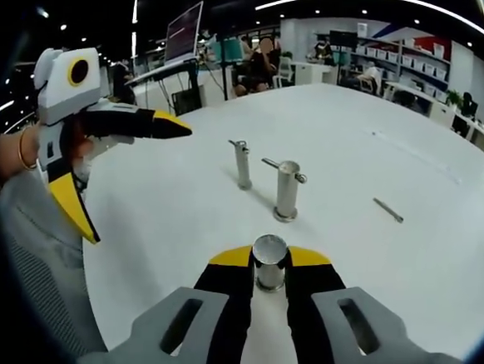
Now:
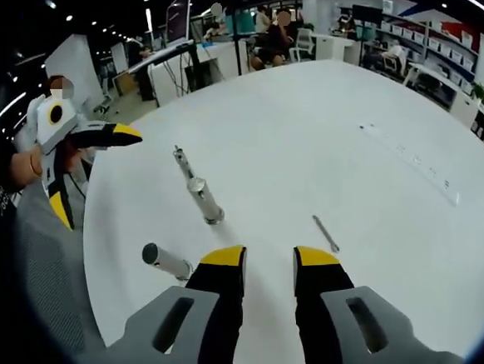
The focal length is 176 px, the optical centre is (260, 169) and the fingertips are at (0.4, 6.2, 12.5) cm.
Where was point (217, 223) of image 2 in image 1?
[290, 220]
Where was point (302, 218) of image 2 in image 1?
[363, 202]
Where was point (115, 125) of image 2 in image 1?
[153, 111]
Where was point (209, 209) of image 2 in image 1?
[288, 204]
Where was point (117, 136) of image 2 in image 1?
[157, 123]
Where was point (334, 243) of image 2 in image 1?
[398, 216]
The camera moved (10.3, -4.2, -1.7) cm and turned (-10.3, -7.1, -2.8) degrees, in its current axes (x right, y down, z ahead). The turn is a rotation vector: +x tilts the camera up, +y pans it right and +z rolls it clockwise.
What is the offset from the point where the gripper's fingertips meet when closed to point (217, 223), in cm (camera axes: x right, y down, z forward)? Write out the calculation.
In image 1: (290, 220)
Lens distortion: small
With the camera's turn undone = (290, 220) rotated by (10.3, 7.1, 2.8) degrees = (310, 190)
Parallax in x = 310 - 217 = 93 px
Pixels from centre = 310 - 260 = 50 px
Depth = (focal length · move right - pixels from centre · move ahead) / parallax = (176 · 10.3 - 50 · (-1.7)) / 93 = (1812.8 - (-85)) / 93 = 1897.8 / 93 = 20.4 cm
Right of the camera ≈ -5.3 cm
Down from the camera ≈ 6.7 cm
From the fingertips = (right, down, depth) - fingertips = (-5.3, 6.7, 20.4) - (0.4, 6.2, 12.5) = (-5.7, 0.5, 7.9) cm
Between the fingers? no
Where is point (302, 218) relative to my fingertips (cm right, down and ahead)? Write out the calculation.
In image 1: (363, 202)
Lens distortion: too large to triangulate
Estimated depth ≈ 19.7 cm
Right of the camera ≈ 4.9 cm
Down from the camera ≈ 5.8 cm
From the fingertips = (right, down, depth) - fingertips = (4.9, 5.8, 19.7) - (0.4, 6.2, 12.5) = (4.5, -0.4, 7.2) cm
Between the fingers? no
